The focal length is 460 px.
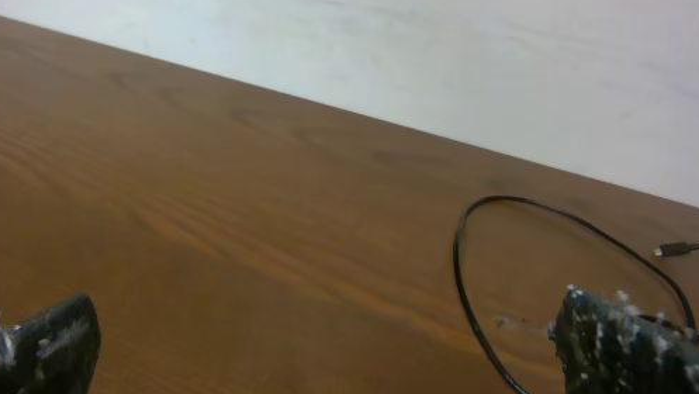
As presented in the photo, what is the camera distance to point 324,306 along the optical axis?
1.092 feet

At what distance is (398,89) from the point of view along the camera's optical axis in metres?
0.59

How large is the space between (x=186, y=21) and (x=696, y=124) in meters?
0.65

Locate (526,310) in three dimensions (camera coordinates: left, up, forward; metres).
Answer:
(-0.136, -0.087, 0.366)

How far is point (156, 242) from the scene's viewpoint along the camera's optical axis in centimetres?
35.4

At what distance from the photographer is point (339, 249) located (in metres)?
0.39

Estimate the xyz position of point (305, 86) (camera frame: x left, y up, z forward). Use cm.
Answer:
(6.2, 15.5, 63.1)

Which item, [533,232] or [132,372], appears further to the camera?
[533,232]

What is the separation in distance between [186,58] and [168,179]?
0.32 metres

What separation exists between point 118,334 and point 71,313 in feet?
0.75

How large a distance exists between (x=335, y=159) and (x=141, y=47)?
40.8 cm

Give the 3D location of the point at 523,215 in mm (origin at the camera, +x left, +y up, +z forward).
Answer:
(-177, -19, 481)

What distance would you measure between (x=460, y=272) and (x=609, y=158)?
292 millimetres

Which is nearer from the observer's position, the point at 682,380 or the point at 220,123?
the point at 682,380

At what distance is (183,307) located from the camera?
1.009 ft

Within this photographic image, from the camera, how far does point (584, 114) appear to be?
54.0 centimetres

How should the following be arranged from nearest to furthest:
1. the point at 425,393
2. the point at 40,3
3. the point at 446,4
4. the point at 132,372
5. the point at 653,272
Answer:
the point at 132,372
the point at 425,393
the point at 653,272
the point at 446,4
the point at 40,3

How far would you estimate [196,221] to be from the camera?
0.38m

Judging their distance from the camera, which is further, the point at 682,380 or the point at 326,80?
the point at 326,80

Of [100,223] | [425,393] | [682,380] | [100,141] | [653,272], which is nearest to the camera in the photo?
[682,380]

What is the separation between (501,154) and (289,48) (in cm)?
31.3

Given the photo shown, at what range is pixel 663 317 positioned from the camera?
1.269ft

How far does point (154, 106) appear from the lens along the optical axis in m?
0.55
